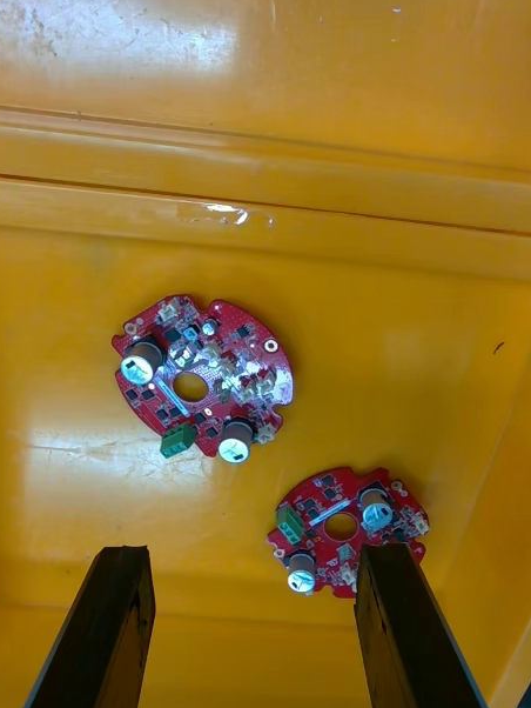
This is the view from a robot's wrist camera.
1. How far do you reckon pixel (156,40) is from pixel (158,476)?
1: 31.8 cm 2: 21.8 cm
2
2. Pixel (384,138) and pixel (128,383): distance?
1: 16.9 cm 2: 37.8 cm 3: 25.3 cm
1
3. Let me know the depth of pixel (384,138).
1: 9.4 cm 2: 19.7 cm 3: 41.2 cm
2
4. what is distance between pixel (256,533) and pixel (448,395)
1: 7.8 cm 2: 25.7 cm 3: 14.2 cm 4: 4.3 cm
3
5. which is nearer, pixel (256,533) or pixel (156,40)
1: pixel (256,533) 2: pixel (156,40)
2
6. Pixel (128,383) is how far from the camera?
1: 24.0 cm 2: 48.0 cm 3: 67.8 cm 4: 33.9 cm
1
